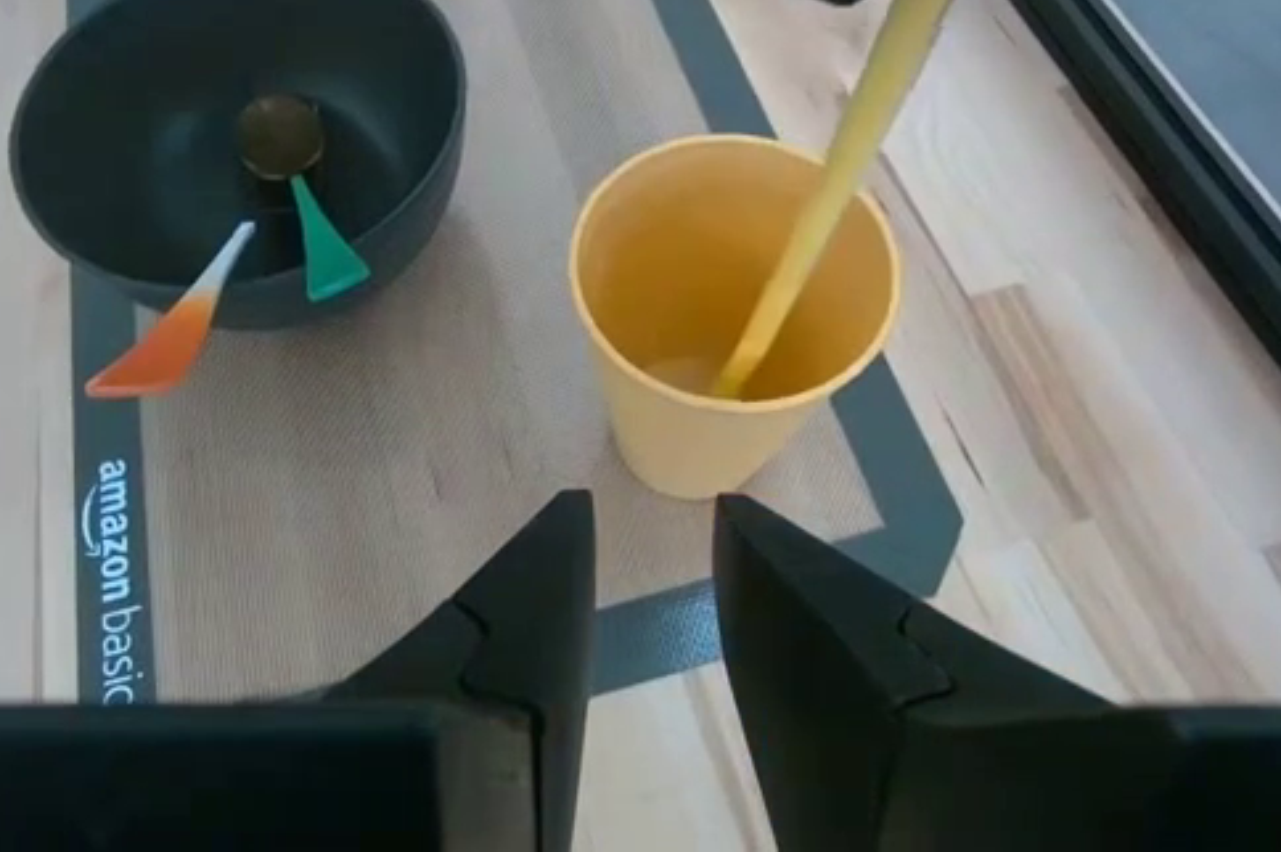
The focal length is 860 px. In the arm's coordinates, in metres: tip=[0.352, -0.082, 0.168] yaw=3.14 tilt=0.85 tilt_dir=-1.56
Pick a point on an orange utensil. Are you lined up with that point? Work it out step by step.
Orange utensil: pixel (168, 340)
Going straight down, the gripper lands at: (621, 712)
Error right in the image ~ -0.114 m
Error up in the image ~ 0.076 m
Image right, in the arm's axes = (cos(yaw), sin(yaw)) = (cos(3.14), sin(3.14)) = (-1.000, 0.002)
Image up, in the arm's axes = (-sin(yaw), cos(yaw)) = (-0.002, -1.000)
Move = error right * image right + error up * image up = -0.114 * (-1.000, 0.002) + 0.076 * (-0.002, -1.000) = (0.114, -0.076) m
New position = tip + move = (0.352, -0.082) + (0.114, -0.076) = (0.466, -0.158) m
Distance to move = sqrt(0.114**2 + (-0.076)**2) = 0.137 m
Lined up (within 0.02 m)? 0.137 >= 0.02, so no
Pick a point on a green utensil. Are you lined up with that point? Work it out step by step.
Green utensil: pixel (326, 247)
Going straight down, the gripper lands at: (621, 712)
Error right in the image ~ -0.083 m
Error up in the image ~ 0.114 m
Image right, in the arm's axes = (cos(yaw), sin(yaw)) = (cos(3.14), sin(3.14)) = (-1.000, 0.002)
Image up, in the arm's axes = (-sin(yaw), cos(yaw)) = (-0.002, -1.000)
Move = error right * image right + error up * image up = -0.083 * (-1.000, 0.002) + 0.114 * (-0.002, -1.000) = (0.083, -0.114) m
New position = tip + move = (0.352, -0.082) + (0.083, -0.114) = (0.435, -0.196) m
Distance to move = sqrt(0.083**2 + (-0.114)**2) = 0.141 m
Lined up (within 0.02 m)? 0.141 >= 0.02, so no
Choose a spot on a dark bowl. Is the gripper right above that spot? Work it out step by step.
Dark bowl: pixel (234, 123)
Going straight down, the gripper lands at: (621, 712)
Error right in the image ~ -0.146 m
Error up in the image ~ 0.213 m
Image right, in the arm's axes = (cos(yaw), sin(yaw)) = (cos(3.14), sin(3.14)) = (-1.000, 0.002)
Image up, in the arm's axes = (-sin(yaw), cos(yaw)) = (-0.002, -1.000)
Move = error right * image right + error up * image up = -0.146 * (-1.000, 0.002) + 0.213 * (-0.002, -1.000) = (0.146, -0.213) m
New position = tip + move = (0.352, -0.082) + (0.146, -0.213) = (0.498, -0.295) m
Distance to move = sqrt(0.146**2 + (-0.213)**2) = 0.258 m
Lined up (within 0.02 m)? 0.258 >= 0.02, so no
